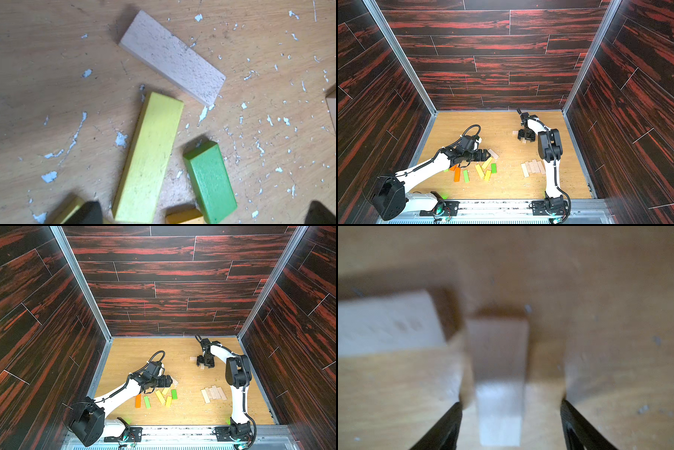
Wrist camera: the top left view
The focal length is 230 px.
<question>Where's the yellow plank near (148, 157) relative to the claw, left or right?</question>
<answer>Left</answer>
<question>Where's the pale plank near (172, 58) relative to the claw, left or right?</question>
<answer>Left</answer>
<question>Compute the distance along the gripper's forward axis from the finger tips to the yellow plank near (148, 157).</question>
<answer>2.8 in</answer>
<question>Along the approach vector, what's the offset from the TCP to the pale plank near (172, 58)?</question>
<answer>4.4 in</answer>
